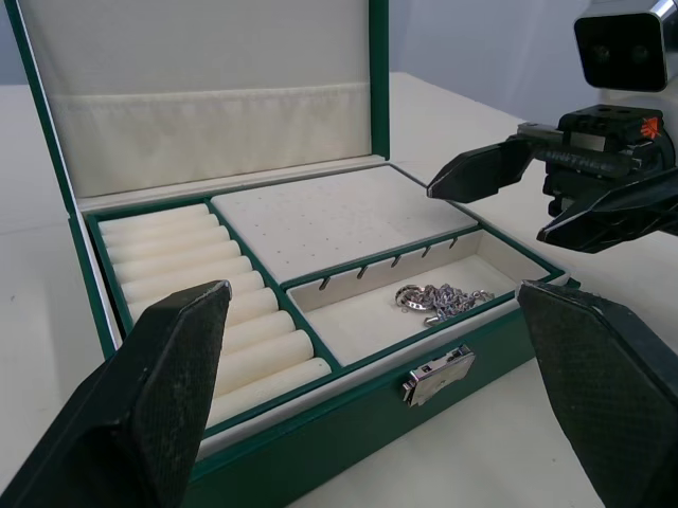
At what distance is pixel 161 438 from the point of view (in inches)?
2.49

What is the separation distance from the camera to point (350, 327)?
0.660 ft

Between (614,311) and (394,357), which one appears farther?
(394,357)

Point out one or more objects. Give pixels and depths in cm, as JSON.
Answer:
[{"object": "dotted cream panel", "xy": [339, 217], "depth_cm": 25.6}, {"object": "metal latch", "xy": [436, 373], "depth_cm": 16.5}]

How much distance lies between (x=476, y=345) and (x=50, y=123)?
236 mm

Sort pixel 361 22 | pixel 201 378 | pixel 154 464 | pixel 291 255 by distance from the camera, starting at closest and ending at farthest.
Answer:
pixel 154 464 → pixel 201 378 → pixel 291 255 → pixel 361 22

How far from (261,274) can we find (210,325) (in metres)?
0.121

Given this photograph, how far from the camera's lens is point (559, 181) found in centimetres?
22.3

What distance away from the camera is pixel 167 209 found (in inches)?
9.72

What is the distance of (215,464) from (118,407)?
3.21 inches

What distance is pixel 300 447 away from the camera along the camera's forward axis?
0.485 feet

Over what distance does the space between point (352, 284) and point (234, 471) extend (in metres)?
0.108

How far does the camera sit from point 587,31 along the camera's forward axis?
0.637 ft

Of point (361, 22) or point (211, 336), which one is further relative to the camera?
point (361, 22)

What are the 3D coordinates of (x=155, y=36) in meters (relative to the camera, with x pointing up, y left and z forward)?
(0.122, 0.102, 0.234)

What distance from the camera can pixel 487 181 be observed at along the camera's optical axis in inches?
9.47

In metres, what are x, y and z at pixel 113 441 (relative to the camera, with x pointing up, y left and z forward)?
(-0.025, 0.030, 0.055)

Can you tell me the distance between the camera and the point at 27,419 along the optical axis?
7.83 inches
